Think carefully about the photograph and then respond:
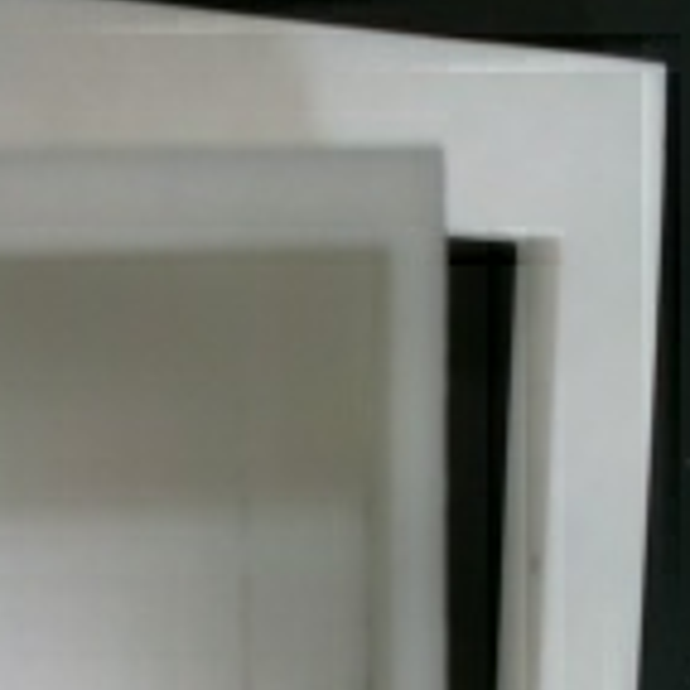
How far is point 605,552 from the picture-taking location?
6.06 inches

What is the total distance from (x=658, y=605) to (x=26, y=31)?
0.16m

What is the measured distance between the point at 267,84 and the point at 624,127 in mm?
70

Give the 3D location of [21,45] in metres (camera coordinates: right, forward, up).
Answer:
(-0.060, 0.143, 0.031)

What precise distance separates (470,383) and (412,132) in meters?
0.04

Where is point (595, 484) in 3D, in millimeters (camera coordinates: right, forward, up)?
(51, 154, -16)

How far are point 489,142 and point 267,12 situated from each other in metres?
0.05

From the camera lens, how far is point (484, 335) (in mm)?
179

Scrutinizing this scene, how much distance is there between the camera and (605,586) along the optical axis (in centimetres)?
15.4

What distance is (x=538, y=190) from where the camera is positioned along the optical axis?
152 mm

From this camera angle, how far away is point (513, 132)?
0.497ft

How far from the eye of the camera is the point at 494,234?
15.2 cm

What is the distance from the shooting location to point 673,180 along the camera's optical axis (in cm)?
18.0

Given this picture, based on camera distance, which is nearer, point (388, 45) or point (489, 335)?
point (388, 45)

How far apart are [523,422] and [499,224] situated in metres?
0.03

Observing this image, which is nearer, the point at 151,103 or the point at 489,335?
the point at 151,103

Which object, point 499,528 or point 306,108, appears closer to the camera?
point 306,108

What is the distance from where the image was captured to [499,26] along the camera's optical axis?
0.18 m

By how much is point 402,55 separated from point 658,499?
3.49 inches

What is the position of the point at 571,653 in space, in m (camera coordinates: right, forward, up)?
(0.046, 0.154, -0.035)

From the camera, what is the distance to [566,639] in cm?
15.4
